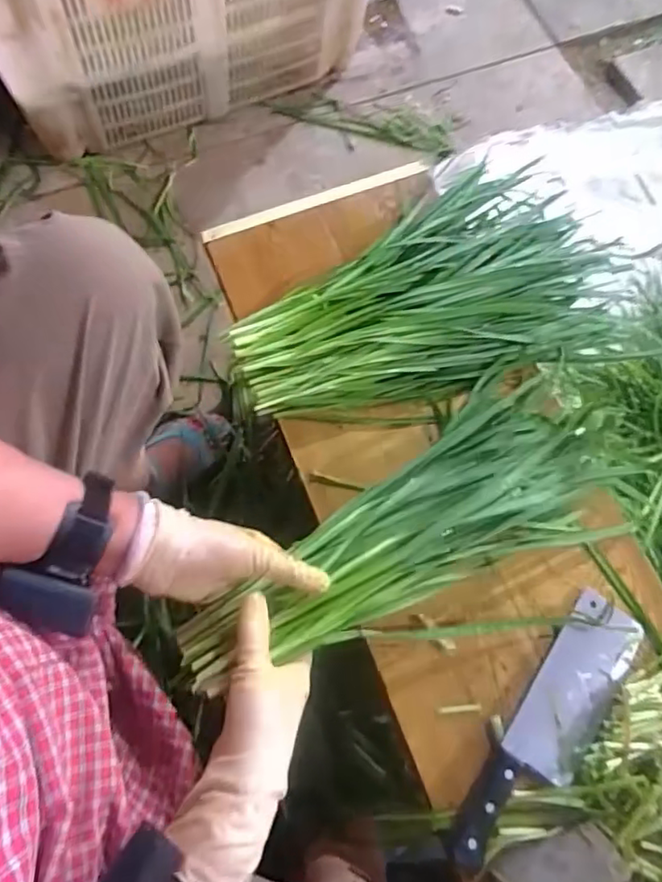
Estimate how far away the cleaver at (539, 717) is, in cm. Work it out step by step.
Endpoints: (619, 609), (468, 874)
True size ≈ 28.2 cm
Apparent size = sqrt((619 - 468)^2 + (874 - 609)^2) = 305 px
Focal length ≈ 590 px
Distance from the camera = focal length * true size / apparent size = 590 * 28.2 / 305 = 54.6 cm
